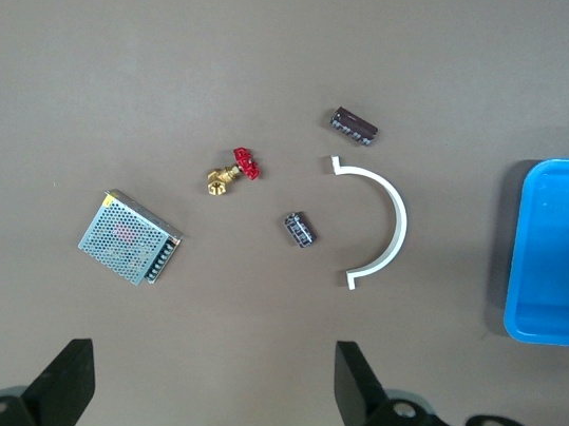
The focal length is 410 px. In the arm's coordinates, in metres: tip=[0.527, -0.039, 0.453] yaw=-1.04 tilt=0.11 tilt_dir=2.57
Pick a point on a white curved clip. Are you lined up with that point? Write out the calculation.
White curved clip: pixel (340, 170)
Spot straight below the gripper: (263, 208)
Error right in the picture ≈ 0.109 m
Error up in the picture ≈ 0.058 m
Picture right, in the arm's axes = (cos(yaw), sin(yaw)) = (cos(-1.04), sin(-1.04)) = (0.506, -0.862)
Picture up, in the arm's axes = (-sin(yaw), cos(yaw)) = (0.862, 0.506)
Move = error right × picture right + error up × picture up = 0.109 × (0.506, -0.862) + 0.058 × (0.862, 0.506) = (0.105, -0.065) m
Goal = tip + move = (0.527, -0.039) + (0.105, -0.065) = (0.632, -0.104) m
Distance to move = √(0.105² + (-0.065)²) = 0.123 m
Lined up (within 0.02 m)? 0.123 ≥ 0.02, so no
